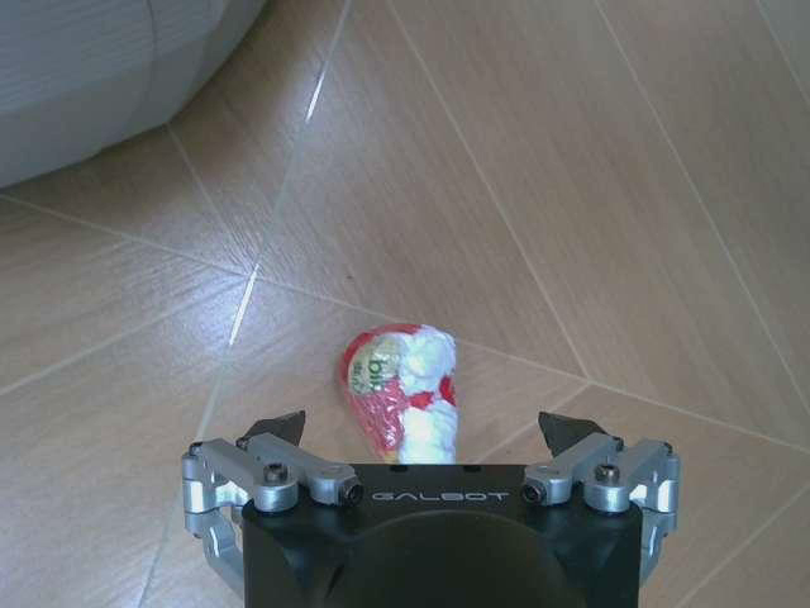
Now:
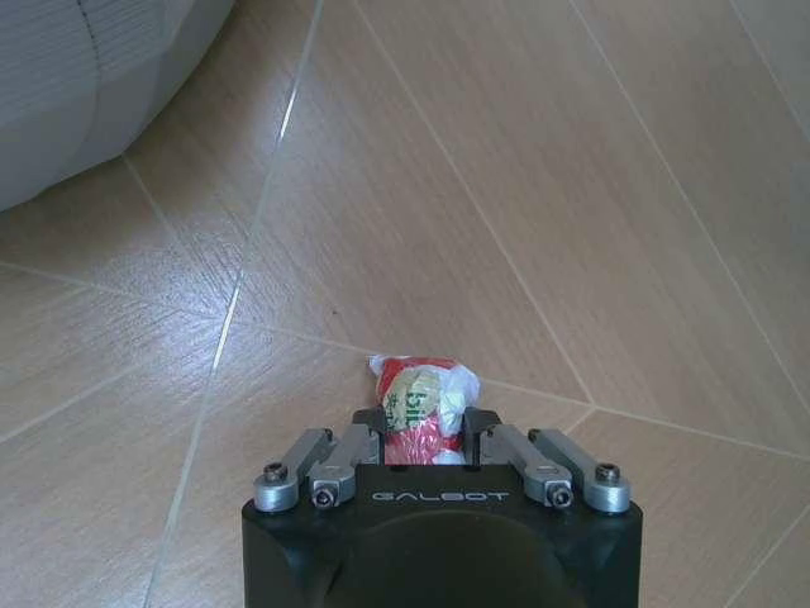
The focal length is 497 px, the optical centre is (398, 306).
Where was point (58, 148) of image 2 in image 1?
[116, 112]
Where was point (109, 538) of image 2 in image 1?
[140, 462]
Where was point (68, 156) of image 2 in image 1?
[123, 120]
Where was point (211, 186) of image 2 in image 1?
[244, 157]
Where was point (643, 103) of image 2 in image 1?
[658, 97]
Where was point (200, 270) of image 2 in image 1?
[231, 231]
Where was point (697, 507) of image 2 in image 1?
[685, 484]
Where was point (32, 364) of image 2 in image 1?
[81, 304]
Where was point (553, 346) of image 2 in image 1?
[553, 322]
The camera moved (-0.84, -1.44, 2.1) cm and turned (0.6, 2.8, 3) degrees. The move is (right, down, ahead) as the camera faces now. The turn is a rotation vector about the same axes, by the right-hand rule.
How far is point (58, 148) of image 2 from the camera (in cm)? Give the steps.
Same point in image 1: (116, 112)
Lens distortion: small
With the camera's turn undone = (116, 112) rotated by (-0.6, -2.8, -3) degrees = (74, 128)
Shift in y = 128 - 148 = -20 px
Pixels from centre = 128 - 306 = -178 px
Depth = (focal length · move down - pixels from centre · move ahead) / shift = (497 · (-1.44) - (-178) · 2.1) / (-20) = (-715.68 - (-373.8)) / (-20) = -341.88 / (-20) = 17.1 cm
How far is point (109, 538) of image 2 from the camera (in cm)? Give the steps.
Same point in image 1: (140, 462)
Lens distortion: small
With the camera's turn undone = (140, 462) rotated by (-0.6, -2.8, -3) degrees = (116, 486)
Shift in y = 486 - 538 = -52 px
Pixels from centre = 486 - 306 = 180 px
Depth = (focal length · move down - pixels from centre · move ahead) / shift = (497 · (-1.44) - 180 · 2.1) / (-52) = (-715.68 - 378) / (-52) = -1093.68 / (-52) = 21.0 cm
